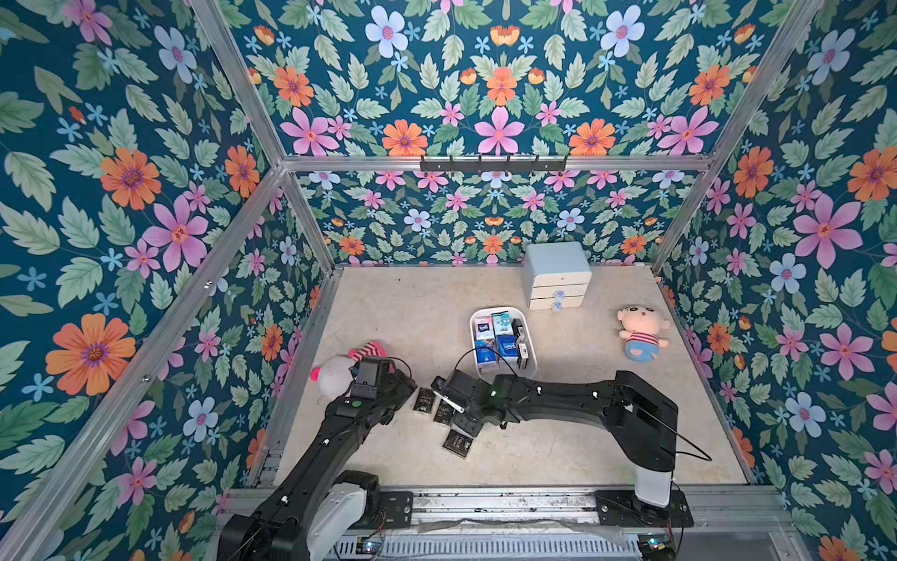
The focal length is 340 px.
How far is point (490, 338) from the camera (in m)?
0.969
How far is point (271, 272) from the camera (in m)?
0.952
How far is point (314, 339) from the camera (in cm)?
106.4
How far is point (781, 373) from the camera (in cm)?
77.2
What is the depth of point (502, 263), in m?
1.260
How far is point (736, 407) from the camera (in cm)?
90.4
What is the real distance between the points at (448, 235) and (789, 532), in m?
1.131
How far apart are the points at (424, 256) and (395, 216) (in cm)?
18.9
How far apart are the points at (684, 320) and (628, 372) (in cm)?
76.1
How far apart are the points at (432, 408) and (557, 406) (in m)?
0.446
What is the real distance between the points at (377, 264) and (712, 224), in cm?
108.2
